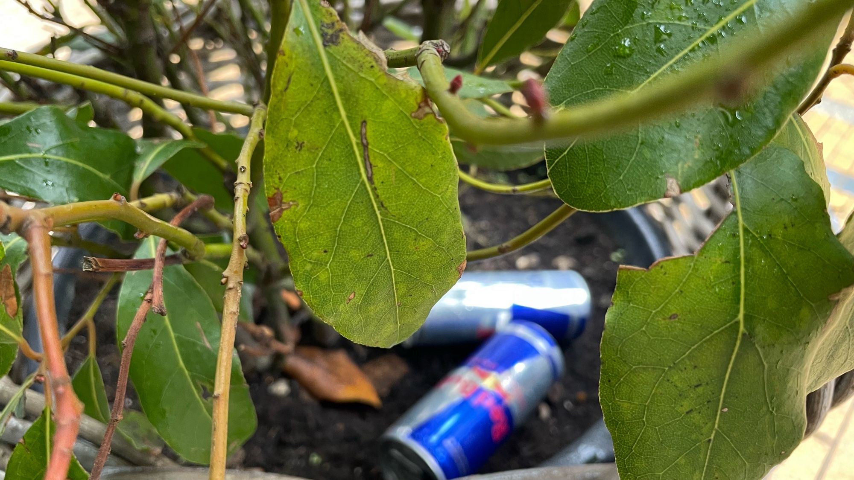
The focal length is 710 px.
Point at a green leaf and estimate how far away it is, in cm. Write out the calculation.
Location: (181, 363)
Edges: (141, 245), (208, 458)
Apparent size = √((208 - 141)² + (458 - 245)²) = 223 px
True size ≈ 10.1 cm
Distance from the camera = focal length × true size / apparent size = 710 × 10.1 / 223 = 32.2 cm
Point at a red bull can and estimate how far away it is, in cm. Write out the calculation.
Location: (507, 306)
Edges: (403, 343), (589, 294)
Apparent size = √((589 - 403)² + (343 - 294)²) = 192 px
True size ≈ 13.1 cm
Distance from the camera = focal length × true size / apparent size = 710 × 13.1 / 192 = 48.4 cm
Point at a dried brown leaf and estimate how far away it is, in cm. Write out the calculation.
Location: (330, 376)
Edges: (287, 356), (381, 402)
Apparent size = √((381 - 287)² + (402 - 356)²) = 105 px
True size ≈ 6.9 cm
Distance from the camera = focal length × true size / apparent size = 710 × 6.9 / 105 = 46.7 cm
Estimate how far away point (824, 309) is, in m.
0.247
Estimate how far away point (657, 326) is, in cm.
25.2
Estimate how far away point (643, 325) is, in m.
0.251
